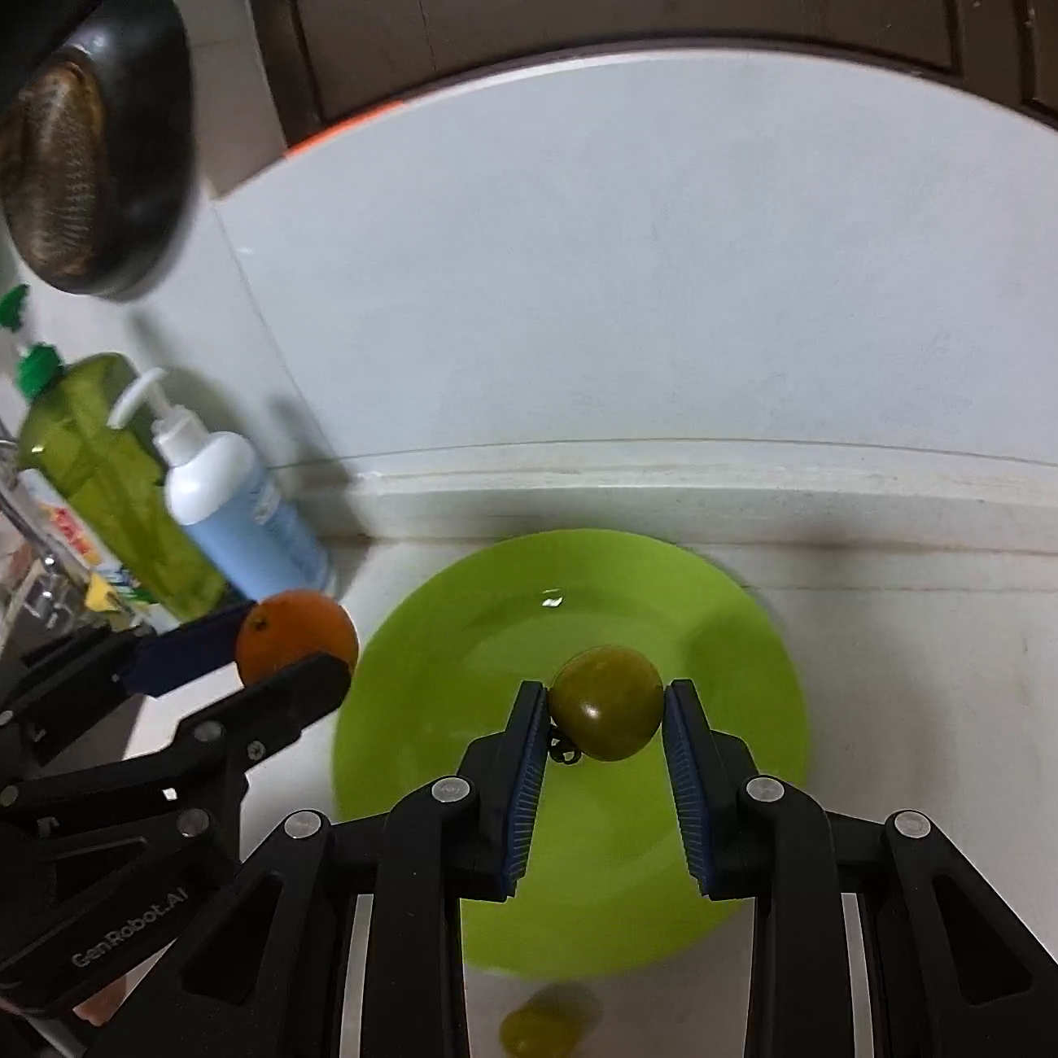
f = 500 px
[request] If the camera stays put, does the soap bottle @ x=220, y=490 need to go right or left to end up horizontally centred?
A. right B. left
[reply] A. right
[request] How does the smaller dark green fruit @ x=605, y=699 compare with the soap bottle in distance from the camera? Pick closer or farther.
A. closer B. farther
[reply] A. closer
[request] If the soap bottle stays put, which way does the smaller dark green fruit @ x=605, y=699 go to reach it, right or left?
A. left B. right
[reply] A. left
[request] Is the width of the smaller dark green fruit @ x=605, y=699 smaller than 1 centimeter?
A. No B. Yes
[reply] A. No
[request] left or right: which way does the green plate @ x=605, y=898 go to reach the soap bottle?
A. left B. right
[reply] A. left
[request] Is the green plate @ x=605, y=898 a place that the smaller dark green fruit @ x=605, y=699 reaches by moving closer to the camera or farther from the camera?
A. farther B. closer
[reply] A. farther
[request] Tell me whether the green plate @ x=605, y=898 needs to go down or up in the image to reach the smaller dark green fruit @ x=605, y=699.
A. down B. up
[reply] B. up
